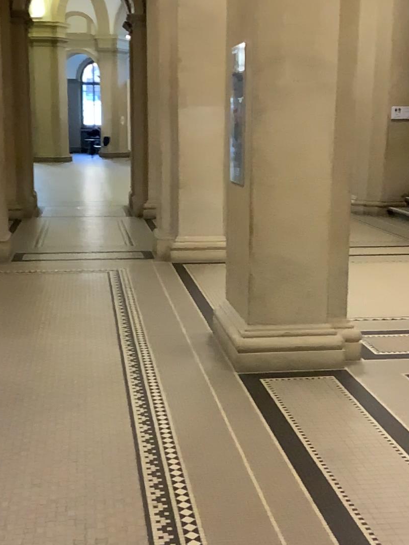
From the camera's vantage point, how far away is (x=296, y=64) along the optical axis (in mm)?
4902

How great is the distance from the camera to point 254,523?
10.6ft

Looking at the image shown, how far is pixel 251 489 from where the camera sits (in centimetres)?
354

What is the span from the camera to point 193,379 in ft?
16.2

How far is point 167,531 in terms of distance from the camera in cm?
318

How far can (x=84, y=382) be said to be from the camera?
4.83 metres

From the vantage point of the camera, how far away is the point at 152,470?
371 cm

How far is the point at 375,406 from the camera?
454 centimetres

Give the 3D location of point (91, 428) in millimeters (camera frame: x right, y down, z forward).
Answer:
(-580, 803, 4169)

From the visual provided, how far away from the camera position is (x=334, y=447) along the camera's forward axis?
3.99 m
